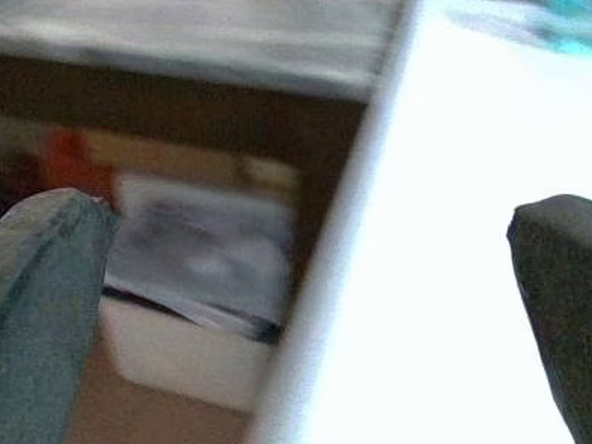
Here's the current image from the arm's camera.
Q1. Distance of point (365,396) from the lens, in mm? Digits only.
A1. 189

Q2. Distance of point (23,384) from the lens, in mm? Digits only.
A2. 69

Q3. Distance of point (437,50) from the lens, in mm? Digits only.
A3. 517

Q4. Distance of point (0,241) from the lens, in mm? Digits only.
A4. 76

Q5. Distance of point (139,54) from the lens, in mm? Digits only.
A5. 468

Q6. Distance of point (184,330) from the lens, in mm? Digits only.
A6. 958

